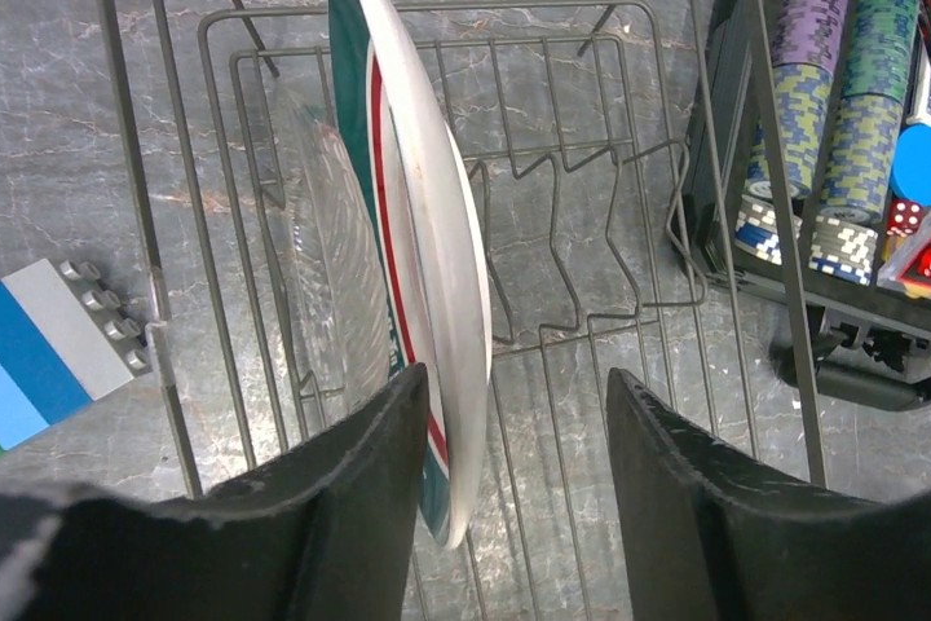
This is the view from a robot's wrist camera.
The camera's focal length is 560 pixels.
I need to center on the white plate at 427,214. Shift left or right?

left

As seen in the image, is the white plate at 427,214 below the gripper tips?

no

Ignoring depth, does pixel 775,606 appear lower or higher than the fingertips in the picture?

lower

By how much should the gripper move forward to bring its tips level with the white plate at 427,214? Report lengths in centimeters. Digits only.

2.5

